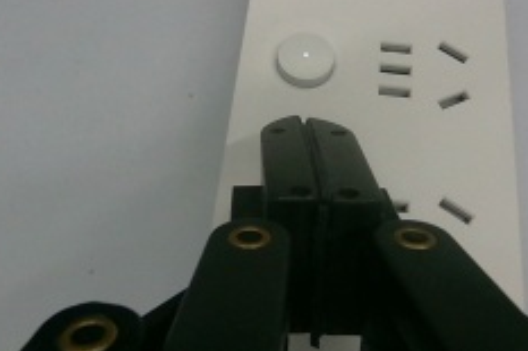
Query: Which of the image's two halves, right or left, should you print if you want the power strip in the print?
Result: right
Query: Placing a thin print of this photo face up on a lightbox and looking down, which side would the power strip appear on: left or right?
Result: right
